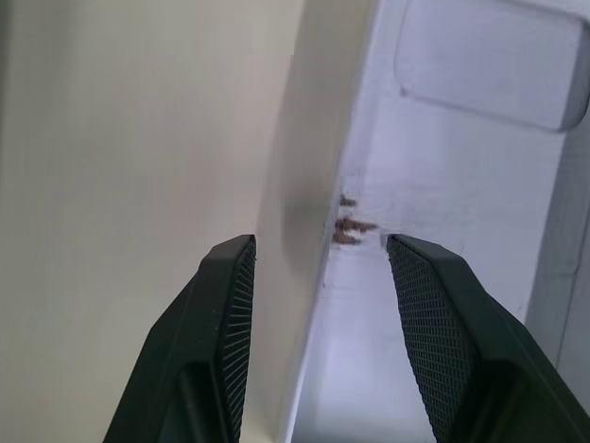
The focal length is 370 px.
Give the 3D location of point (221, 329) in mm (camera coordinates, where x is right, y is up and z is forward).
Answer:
(-12, -18, 63)

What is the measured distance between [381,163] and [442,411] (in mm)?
70

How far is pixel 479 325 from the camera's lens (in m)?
0.06

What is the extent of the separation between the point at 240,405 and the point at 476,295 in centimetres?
4.9

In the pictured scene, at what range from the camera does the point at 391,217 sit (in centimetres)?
11.4

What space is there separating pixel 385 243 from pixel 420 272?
32 millimetres

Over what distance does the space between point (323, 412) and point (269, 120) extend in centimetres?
9.2

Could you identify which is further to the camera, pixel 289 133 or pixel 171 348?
pixel 289 133

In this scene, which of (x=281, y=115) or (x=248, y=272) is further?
(x=281, y=115)

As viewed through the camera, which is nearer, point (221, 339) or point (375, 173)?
point (221, 339)

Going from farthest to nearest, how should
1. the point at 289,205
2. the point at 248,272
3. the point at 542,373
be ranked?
the point at 289,205, the point at 248,272, the point at 542,373

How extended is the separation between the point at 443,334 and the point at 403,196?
2.14 inches

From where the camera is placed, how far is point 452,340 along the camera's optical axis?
6.5 centimetres

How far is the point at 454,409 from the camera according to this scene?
64 mm

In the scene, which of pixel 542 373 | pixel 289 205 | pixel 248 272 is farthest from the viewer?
pixel 289 205

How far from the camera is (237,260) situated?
0.08m

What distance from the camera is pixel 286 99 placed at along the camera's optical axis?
12.1cm

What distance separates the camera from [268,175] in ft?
0.40

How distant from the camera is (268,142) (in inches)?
4.81

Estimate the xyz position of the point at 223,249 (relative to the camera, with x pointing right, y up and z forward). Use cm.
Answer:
(-1.6, -0.6, 8.3)

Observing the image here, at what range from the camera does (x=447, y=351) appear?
0.221 feet

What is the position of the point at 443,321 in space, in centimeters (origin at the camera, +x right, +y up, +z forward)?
(2.7, -1.8, 6.9)

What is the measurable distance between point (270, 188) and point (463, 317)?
0.240 feet
